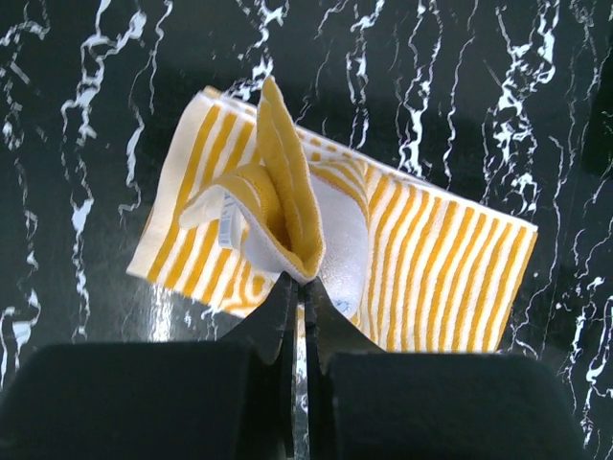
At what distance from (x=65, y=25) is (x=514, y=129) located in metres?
0.41

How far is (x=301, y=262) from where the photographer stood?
0.465ft

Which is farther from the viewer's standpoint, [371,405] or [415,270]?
[415,270]

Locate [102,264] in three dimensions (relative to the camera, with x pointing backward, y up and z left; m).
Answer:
(-0.316, -0.027, 0.175)

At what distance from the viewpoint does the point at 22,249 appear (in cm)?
30.3

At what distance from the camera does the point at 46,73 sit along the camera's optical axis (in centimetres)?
29.1

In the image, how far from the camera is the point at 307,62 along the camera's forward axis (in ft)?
1.08

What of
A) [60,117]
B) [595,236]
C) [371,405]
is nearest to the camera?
[371,405]

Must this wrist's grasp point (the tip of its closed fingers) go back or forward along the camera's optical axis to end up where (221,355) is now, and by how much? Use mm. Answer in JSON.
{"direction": "back", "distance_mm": 116}

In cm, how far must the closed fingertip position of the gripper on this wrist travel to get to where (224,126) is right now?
21.2

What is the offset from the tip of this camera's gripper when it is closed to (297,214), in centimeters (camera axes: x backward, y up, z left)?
(-0.6, 2.7, 0.2)

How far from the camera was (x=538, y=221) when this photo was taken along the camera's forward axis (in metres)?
0.39

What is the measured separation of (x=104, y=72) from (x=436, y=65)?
11.53 inches

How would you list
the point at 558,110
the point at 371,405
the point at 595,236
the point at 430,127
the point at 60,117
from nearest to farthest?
the point at 371,405
the point at 60,117
the point at 430,127
the point at 558,110
the point at 595,236

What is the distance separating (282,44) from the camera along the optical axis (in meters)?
0.32

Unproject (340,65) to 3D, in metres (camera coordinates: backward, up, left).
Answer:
(-0.335, 0.151, -0.029)

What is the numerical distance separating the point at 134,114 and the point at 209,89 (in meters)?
0.07

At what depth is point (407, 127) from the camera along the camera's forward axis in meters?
0.35

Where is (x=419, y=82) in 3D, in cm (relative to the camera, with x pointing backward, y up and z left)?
(-35.1, 14.2, -10.5)

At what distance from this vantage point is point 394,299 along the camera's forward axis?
365 millimetres

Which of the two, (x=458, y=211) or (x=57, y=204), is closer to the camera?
(x=57, y=204)

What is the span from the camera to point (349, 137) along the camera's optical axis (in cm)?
34.4

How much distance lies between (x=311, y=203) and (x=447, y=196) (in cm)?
25.1

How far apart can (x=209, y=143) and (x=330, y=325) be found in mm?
260

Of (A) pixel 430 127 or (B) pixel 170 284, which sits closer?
(B) pixel 170 284

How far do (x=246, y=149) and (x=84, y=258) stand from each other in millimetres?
165

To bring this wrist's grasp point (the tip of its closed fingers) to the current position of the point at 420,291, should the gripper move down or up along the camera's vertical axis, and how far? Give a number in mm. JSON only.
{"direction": "down", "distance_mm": 38}
